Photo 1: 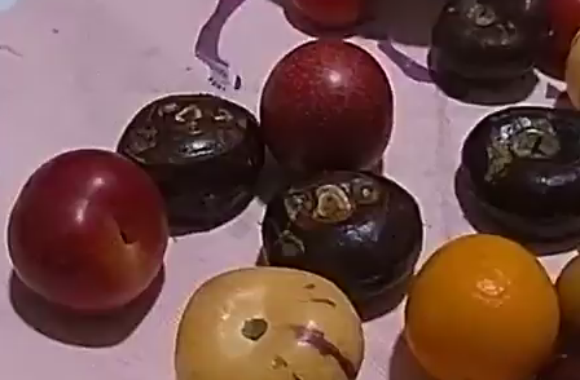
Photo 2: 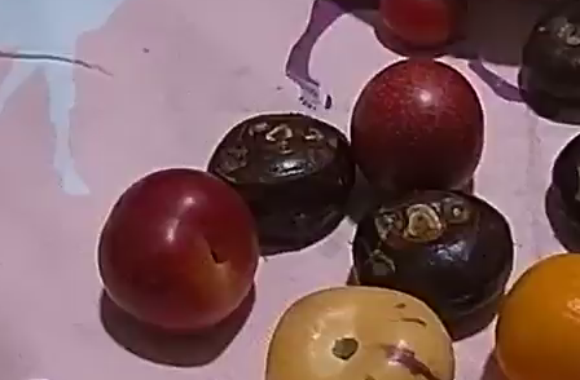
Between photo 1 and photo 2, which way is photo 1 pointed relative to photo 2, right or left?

right

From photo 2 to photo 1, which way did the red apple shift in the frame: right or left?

left

